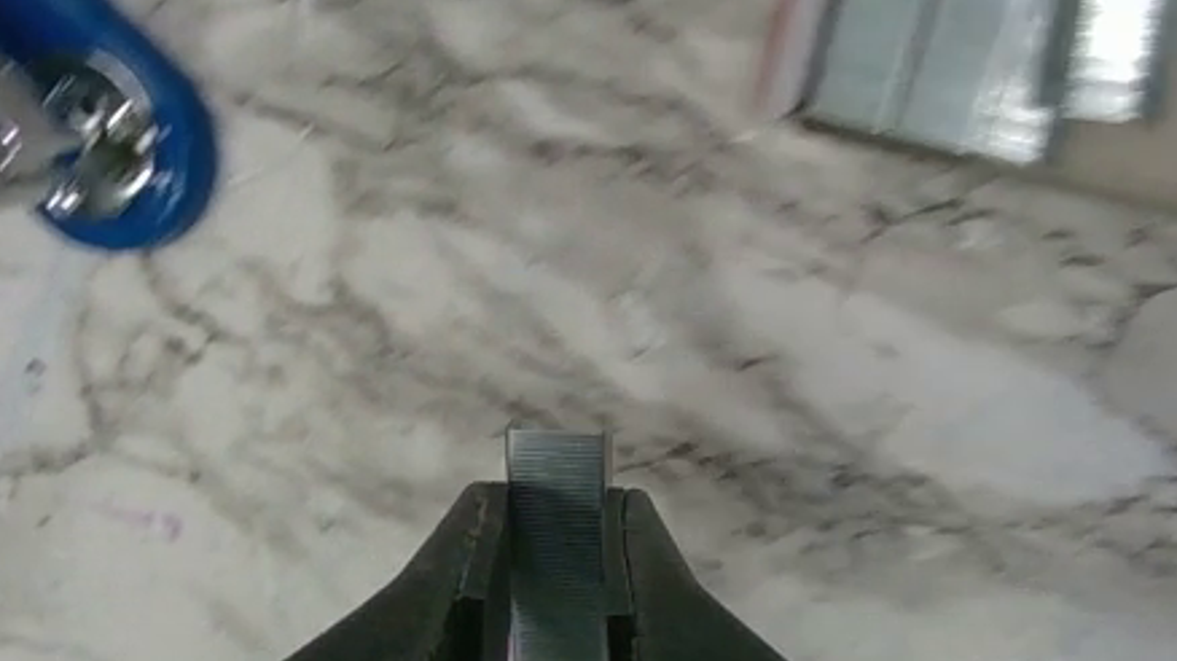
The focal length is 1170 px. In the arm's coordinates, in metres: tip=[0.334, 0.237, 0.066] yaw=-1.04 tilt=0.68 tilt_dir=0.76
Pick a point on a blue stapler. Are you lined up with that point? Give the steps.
Blue stapler: pixel (4, 65)
Going straight down, the gripper lands at: (633, 408)
Gap right in the picture ≈ -0.093 m
Gap up in the picture ≈ 0.058 m
Picture right, in the arm's axes = (cos(yaw), sin(yaw)) = (cos(-1.04), sin(-1.04)) = (0.506, -0.862)
Picture up, in the arm's axes = (-sin(yaw), cos(yaw)) = (0.862, 0.506)
Move = gap right · picture right + gap up · picture up = -0.093 · (0.506, -0.862) + 0.058 · (0.862, 0.506) = (0.003, 0.110) m
New position = tip + move = (0.334, 0.237) + (0.003, 0.110) = (0.337, 0.347) m
Length of the move = √(0.003² + 0.110²) = 0.110 m
Lined up (within 0.02 m)? 0.110 ≥ 0.02, so no
